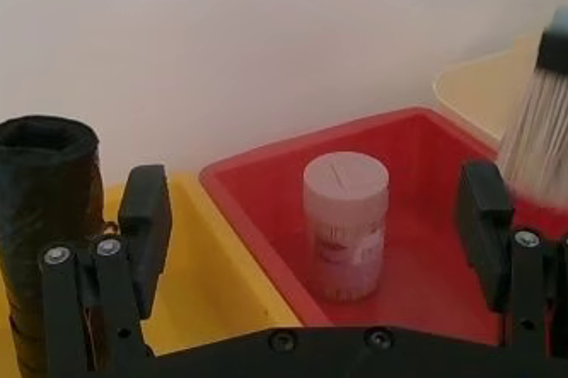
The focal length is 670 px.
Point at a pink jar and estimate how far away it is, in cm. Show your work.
Position in the image: (347, 184)
Edge pixels: (346, 152), (346, 300)
Apparent size = 300 - 152 = 148 px
Actual size ≈ 9.4 cm
Depth = focal length × actual size / apparent size = 670 × 9.4 / 148 = 42.6 cm
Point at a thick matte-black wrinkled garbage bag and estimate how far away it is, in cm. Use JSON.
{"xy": [40, 169], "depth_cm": 26.5}
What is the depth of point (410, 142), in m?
0.509
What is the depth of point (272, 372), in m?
0.112
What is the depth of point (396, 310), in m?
0.423
